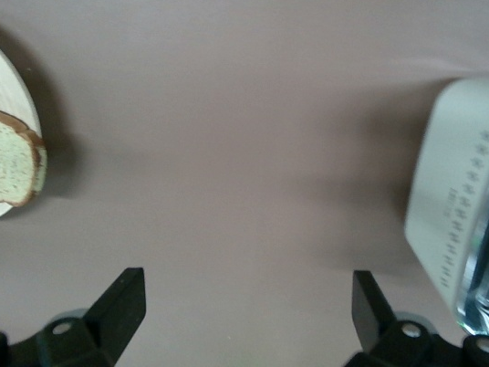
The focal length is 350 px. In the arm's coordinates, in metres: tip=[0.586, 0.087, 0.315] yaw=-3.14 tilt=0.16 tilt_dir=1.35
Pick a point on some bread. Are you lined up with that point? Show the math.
Bread: pixel (12, 148)
Spot straight below the gripper: (272, 131)
Offset right in the image: about -0.320 m
Offset up in the image: about -0.009 m
Image right, in the arm's axes = (cos(yaw), sin(yaw)) = (cos(-3.14), sin(-3.14)) = (-1.000, -0.002)
Image up, in the arm's axes = (-sin(yaw), cos(yaw)) = (0.002, -1.000)
Move = offset right * image right + offset up * image up = -0.320 * (-1.000, -0.002) + (-0.009) * (0.002, -1.000) = (0.320, 0.010) m
New position = tip + move = (0.586, 0.087) + (0.320, 0.010) = (0.906, 0.097) m
Distance to move = sqrt(0.320^2 + 0.010^2) = 0.320 m
Lined up (within 0.02 m)? 0.320 >= 0.02, so no
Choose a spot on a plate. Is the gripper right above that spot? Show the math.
Plate: pixel (4, 90)
Spot straight below the gripper: (272, 131)
Offset right in the image: about -0.331 m
Offset up in the image: about 0.060 m
Image right, in the arm's axes = (cos(yaw), sin(yaw)) = (cos(-3.14), sin(-3.14)) = (-1.000, -0.002)
Image up, in the arm's axes = (-sin(yaw), cos(yaw)) = (0.002, -1.000)
Move = offset right * image right + offset up * image up = -0.331 * (-1.000, -0.002) + 0.060 * (0.002, -1.000) = (0.331, -0.059) m
New position = tip + move = (0.586, 0.087) + (0.331, -0.059) = (0.917, 0.028) m
Distance to move = sqrt(0.331^2 + (-0.059)^2) = 0.336 m
Lined up (within 0.02 m)? 0.336 >= 0.02, so no
